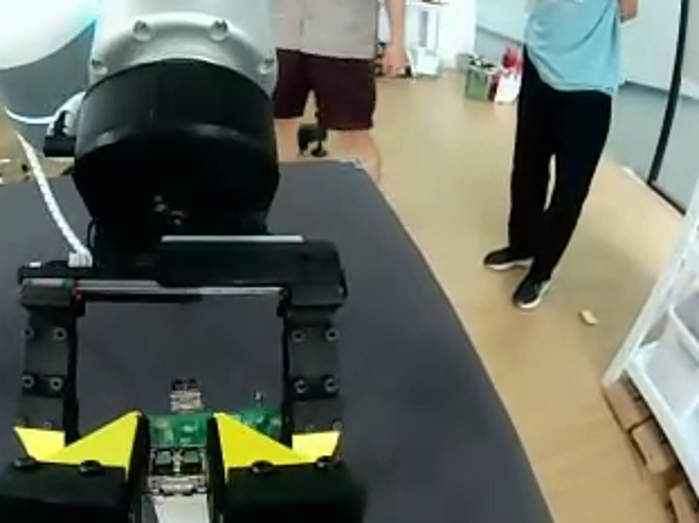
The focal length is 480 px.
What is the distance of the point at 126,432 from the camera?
0.10 meters

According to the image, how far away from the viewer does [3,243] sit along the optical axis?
0.49 m

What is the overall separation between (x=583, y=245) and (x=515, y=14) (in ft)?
9.51

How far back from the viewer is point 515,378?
144.3 centimetres

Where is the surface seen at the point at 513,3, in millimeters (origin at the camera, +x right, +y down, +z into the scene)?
(1757, -2352, 3895)

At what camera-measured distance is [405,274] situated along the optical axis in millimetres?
546

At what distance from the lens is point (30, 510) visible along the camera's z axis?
61mm

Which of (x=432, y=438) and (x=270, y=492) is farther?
(x=432, y=438)

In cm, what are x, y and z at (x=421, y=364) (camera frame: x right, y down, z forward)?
(7.1, 9.5, 43.9)

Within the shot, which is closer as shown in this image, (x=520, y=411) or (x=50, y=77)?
(x=50, y=77)

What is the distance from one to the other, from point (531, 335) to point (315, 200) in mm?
1232

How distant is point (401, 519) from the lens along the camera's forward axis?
12.31 inches

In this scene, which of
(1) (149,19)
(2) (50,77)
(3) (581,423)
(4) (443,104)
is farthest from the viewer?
(4) (443,104)

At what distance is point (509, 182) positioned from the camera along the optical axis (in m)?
2.55

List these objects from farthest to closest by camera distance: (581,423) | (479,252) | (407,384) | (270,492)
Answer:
(479,252) → (581,423) → (407,384) → (270,492)

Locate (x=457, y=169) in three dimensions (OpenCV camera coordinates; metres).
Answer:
(0.628, -0.500, 2.610)

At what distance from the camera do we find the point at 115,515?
6.7 cm

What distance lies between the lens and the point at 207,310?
0.46 metres

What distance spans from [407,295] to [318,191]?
235 millimetres

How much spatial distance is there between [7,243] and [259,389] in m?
0.40

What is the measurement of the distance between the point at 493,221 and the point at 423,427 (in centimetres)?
194.3

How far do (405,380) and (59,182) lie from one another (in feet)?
1.93
